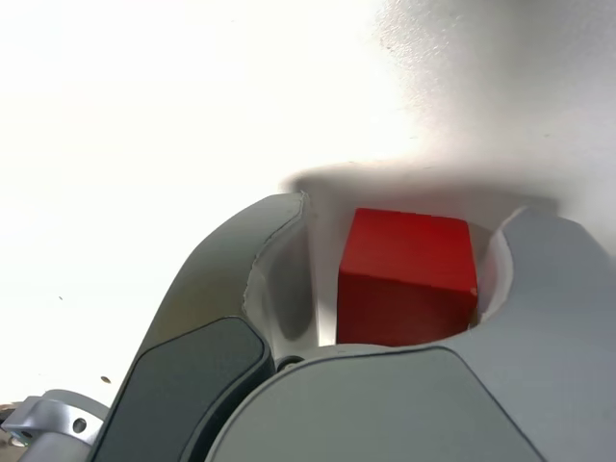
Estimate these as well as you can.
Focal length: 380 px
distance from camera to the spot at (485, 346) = 0.06 m.
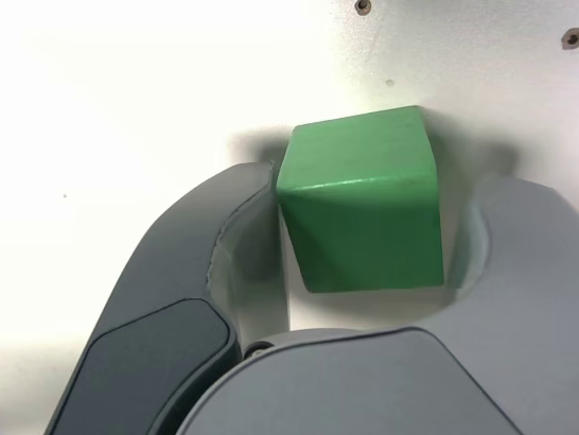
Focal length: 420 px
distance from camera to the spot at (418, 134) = 0.11 m.
